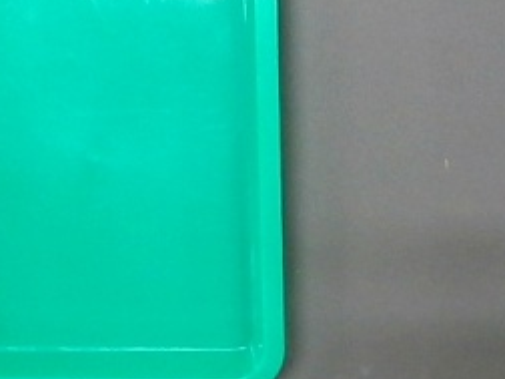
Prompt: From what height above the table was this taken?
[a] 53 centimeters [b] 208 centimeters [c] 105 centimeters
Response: a

